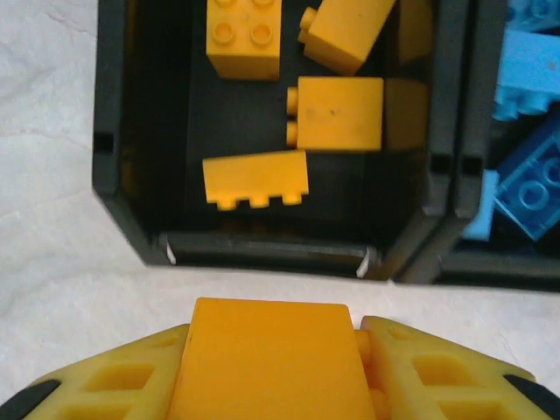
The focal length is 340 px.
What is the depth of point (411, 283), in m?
0.162
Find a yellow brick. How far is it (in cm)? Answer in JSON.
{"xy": [241, 26], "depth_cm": 14.6}
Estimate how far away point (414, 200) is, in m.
0.122
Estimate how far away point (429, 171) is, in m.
0.115
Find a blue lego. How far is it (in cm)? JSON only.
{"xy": [528, 194], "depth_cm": 16.9}
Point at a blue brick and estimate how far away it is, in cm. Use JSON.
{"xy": [479, 234], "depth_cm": 16.0}
